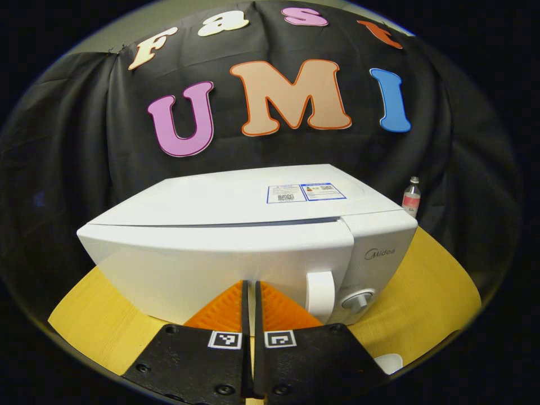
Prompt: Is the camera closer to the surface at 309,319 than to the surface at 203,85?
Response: Yes

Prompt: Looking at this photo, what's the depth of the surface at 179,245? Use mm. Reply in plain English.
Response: It's about 118 millimeters away.

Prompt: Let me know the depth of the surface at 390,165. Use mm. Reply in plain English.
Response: Somewhere near 528 millimeters.

